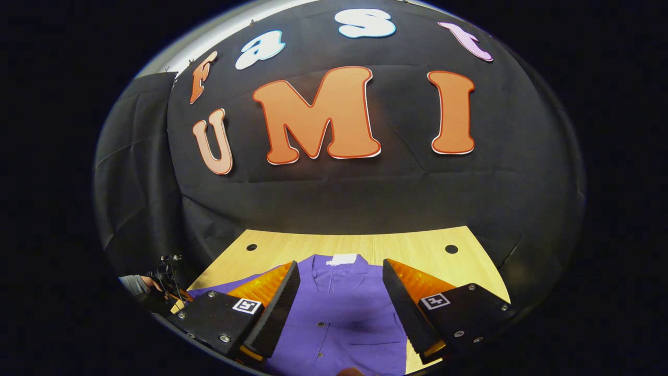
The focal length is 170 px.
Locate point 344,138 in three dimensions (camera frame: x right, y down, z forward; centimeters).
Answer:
(2.4, -16.9, 43.6)

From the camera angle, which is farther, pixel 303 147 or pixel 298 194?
pixel 298 194

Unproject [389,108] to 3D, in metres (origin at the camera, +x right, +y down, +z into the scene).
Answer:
(0.139, -0.245, 0.366)

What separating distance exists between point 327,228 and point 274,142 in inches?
16.80

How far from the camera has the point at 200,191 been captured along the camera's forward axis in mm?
660

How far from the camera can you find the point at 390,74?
0.308 meters

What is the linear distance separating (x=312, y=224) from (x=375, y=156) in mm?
399

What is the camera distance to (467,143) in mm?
364

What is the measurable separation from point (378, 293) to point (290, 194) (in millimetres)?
469

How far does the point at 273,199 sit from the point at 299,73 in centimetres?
50.5

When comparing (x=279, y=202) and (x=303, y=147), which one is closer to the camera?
(x=303, y=147)

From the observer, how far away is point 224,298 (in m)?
0.067

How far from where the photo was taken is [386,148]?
0.436m

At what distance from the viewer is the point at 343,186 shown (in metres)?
0.535

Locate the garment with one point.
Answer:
(339, 308)

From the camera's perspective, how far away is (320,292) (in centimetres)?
39.6

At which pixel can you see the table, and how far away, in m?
(365,243), 0.627 m

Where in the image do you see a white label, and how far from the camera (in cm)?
(344, 258), 54.0 cm

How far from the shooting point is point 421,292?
3.23 inches

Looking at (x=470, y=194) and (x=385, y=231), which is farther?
(x=385, y=231)

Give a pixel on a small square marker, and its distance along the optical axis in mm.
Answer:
[434,301], 63 mm
